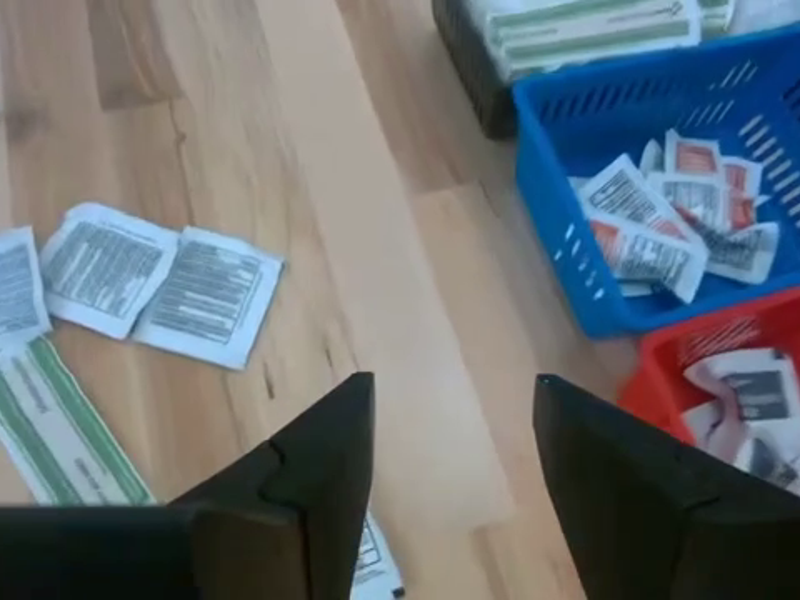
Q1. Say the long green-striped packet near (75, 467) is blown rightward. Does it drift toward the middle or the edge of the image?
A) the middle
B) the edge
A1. A) the middle

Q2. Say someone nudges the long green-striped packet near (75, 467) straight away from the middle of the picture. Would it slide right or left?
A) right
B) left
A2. B) left

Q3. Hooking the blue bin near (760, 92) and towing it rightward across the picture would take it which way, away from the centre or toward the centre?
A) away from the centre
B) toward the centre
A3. A) away from the centre

